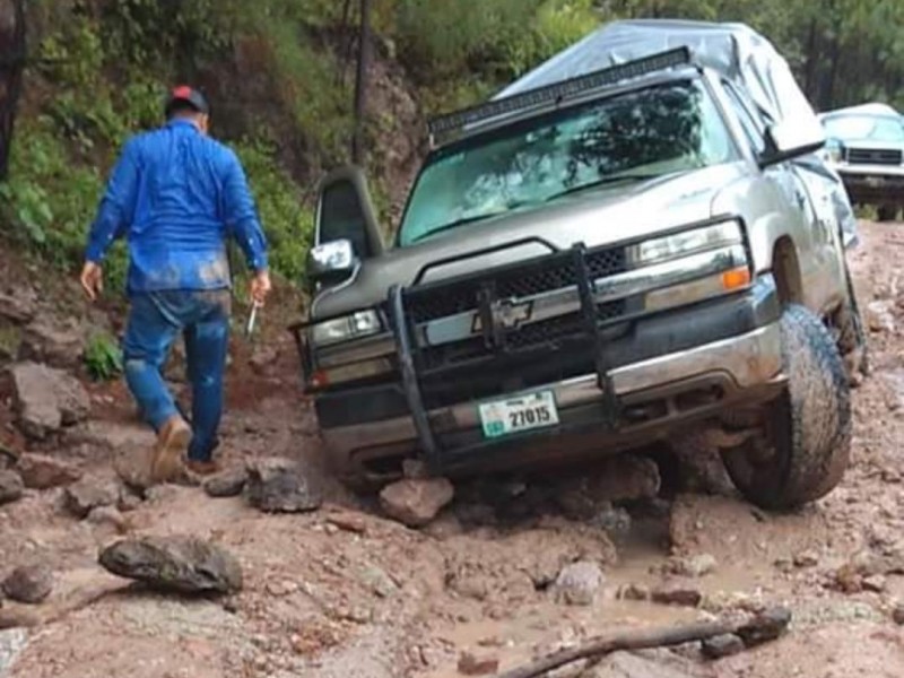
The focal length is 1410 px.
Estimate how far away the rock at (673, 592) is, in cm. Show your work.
Edge pixels: (650, 591), (702, 596)
True size ≈ 18.9 cm
Size in pixels = √((702 − 650)² + (596 − 591)²) = 52 px
Distance from the camera = focal length × true size / size in pixels = 1410 × 18.9 / 52 = 512.5 cm
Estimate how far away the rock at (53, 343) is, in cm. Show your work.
Edge pixels: (24, 334), (83, 351)
True size ≈ 34.3 cm
Size in pixels = √((83 − 24)² + (351 − 334)²) = 61 px
Distance from the camera = focal length × true size / size in pixels = 1410 × 34.3 / 61 = 792.8 cm
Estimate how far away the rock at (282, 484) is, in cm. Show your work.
Edge pixels: (247, 496), (320, 496)
True size ≈ 30.3 cm
Size in pixels = 320 − 247 = 73 px
Distance from the camera = focal length × true size / size in pixels = 1410 × 30.3 / 73 = 585.2 cm
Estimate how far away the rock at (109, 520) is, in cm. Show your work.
Edge pixels: (87, 514), (129, 527)
True size ≈ 18.0 cm
Size in pixels = √((129 − 87)² + (527 − 514)²) = 44 px
Distance from the camera = focal length × true size / size in pixels = 1410 × 18.0 / 44 = 576.8 cm
